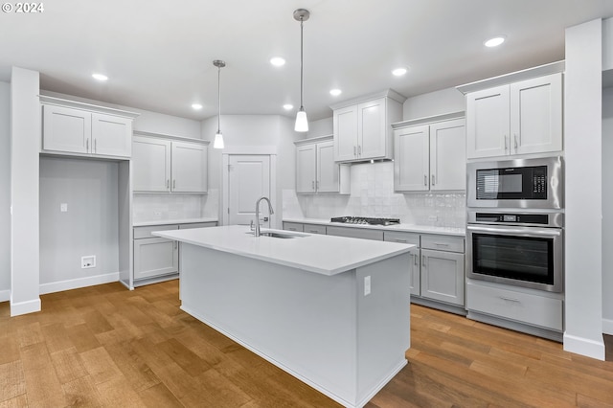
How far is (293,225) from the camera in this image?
5062mm

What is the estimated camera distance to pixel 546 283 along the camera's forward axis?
2.79m

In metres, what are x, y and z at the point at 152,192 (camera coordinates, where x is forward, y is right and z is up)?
(4.93, -2.40, 0.17)

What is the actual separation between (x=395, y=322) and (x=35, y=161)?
4088mm

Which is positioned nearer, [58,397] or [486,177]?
[58,397]

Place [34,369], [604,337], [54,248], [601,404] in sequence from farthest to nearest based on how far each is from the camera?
1. [54,248]
2. [604,337]
3. [34,369]
4. [601,404]

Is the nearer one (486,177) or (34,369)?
(34,369)

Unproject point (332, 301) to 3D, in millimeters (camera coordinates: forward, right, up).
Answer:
(2027, 169, -625)

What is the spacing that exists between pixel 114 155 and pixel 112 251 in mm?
1505

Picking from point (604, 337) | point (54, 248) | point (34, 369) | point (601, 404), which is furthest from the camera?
point (54, 248)

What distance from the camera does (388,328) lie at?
222 centimetres

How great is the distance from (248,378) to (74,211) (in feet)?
12.3

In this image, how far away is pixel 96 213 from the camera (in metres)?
4.61

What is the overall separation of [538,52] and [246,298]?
11.8 feet

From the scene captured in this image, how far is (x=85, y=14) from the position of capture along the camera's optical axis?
2436mm

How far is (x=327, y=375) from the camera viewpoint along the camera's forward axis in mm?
2064

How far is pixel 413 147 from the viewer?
13.2ft

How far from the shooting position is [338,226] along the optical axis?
4.39m

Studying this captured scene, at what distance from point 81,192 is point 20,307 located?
1666 mm

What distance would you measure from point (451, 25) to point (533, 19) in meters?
0.60

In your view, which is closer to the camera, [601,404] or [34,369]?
[601,404]

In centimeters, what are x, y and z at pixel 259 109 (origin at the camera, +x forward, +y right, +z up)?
(504, -76, 151)

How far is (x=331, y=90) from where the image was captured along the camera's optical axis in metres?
4.14
